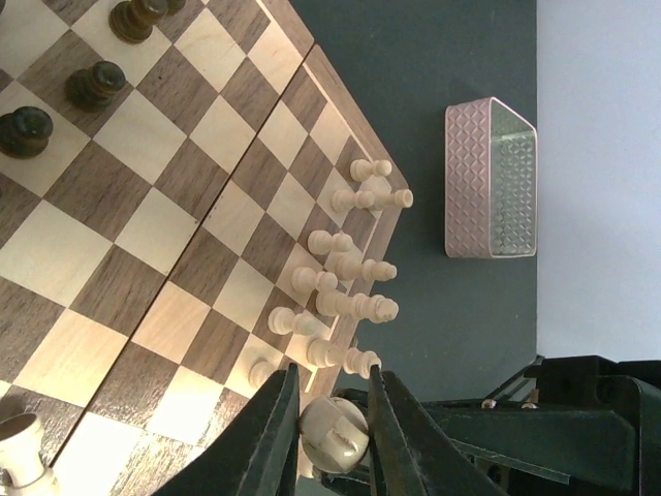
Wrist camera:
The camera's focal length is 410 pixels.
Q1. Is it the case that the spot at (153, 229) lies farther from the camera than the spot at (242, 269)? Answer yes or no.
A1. no

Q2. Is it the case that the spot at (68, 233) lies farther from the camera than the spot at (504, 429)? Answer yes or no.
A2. yes

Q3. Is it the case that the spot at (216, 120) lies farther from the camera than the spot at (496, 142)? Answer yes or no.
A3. no

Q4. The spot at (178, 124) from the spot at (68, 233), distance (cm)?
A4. My estimate is 6.9 cm.

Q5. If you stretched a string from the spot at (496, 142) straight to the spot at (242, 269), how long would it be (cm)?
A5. approx 47.1 cm

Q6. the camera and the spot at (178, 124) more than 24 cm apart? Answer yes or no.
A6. no

